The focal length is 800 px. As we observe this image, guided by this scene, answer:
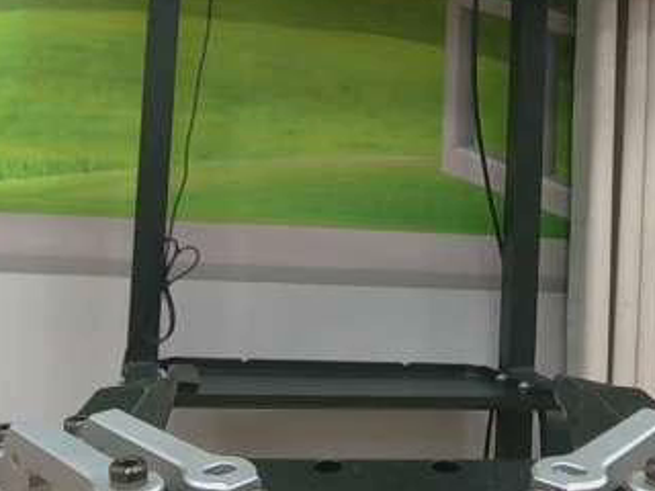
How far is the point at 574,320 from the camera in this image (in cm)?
117.6

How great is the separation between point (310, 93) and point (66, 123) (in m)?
0.35

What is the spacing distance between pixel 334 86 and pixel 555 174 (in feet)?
1.21

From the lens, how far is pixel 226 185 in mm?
1167

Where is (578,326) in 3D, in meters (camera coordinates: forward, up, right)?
(1.153, -0.115, 0.359)

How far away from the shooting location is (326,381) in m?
1.00

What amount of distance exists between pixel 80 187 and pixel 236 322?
11.61 inches

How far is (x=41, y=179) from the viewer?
112.6 centimetres

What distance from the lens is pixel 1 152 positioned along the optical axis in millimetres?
1116

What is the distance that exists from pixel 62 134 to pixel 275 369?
44.9cm

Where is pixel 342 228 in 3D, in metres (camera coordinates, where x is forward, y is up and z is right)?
(1.195, 0.027, 0.022)

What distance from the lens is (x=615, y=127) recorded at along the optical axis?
1144 mm

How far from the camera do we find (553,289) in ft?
4.08

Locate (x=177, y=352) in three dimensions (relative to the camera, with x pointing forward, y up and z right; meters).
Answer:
(1.165, -0.154, -0.217)

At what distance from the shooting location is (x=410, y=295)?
1.21 metres

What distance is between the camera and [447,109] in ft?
3.99

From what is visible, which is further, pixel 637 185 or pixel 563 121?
pixel 563 121

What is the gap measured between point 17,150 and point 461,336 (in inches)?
27.75

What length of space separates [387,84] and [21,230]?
22.49 inches
